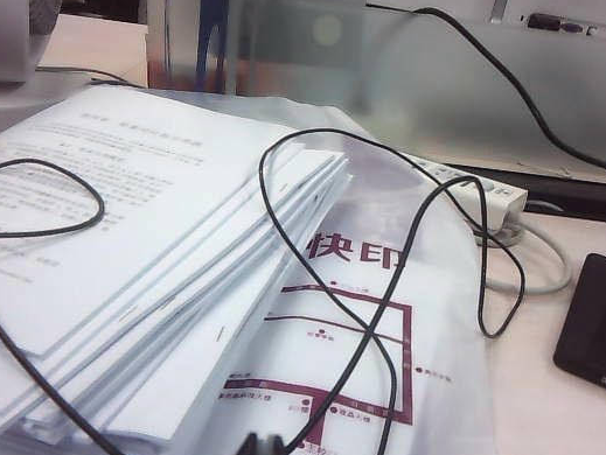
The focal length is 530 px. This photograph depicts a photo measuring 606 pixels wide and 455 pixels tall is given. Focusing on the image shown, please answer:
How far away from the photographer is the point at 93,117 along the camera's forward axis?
16.90 inches

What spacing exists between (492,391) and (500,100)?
44.1 centimetres

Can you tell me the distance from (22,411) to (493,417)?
0.243 meters

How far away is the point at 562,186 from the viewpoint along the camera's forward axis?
614mm

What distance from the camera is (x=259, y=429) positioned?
0.247 m

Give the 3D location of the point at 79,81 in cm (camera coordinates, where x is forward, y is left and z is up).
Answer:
(61.5, 25.4, 16.7)

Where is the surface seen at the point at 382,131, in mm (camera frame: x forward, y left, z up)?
(691, -104, 126)

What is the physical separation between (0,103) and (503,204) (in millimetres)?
491

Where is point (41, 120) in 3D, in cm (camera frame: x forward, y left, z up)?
(41.8, 20.2, 8.3)

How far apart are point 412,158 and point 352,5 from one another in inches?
7.85

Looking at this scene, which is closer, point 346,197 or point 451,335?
point 451,335

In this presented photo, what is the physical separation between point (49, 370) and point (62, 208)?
12.7cm

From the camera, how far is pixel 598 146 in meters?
0.680

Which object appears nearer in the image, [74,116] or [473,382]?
[473,382]

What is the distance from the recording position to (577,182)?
2.085ft

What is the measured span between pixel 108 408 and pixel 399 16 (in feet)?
1.807

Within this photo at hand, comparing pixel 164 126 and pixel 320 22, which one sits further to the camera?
pixel 320 22

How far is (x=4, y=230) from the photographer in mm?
281

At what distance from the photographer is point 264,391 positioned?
0.267 m

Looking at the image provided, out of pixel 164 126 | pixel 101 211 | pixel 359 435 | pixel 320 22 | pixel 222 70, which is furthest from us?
pixel 320 22

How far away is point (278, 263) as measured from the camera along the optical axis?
0.312 metres

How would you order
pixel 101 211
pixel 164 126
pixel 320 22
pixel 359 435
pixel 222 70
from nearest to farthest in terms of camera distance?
pixel 359 435 → pixel 101 211 → pixel 164 126 → pixel 222 70 → pixel 320 22

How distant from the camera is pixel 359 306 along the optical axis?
0.334 m
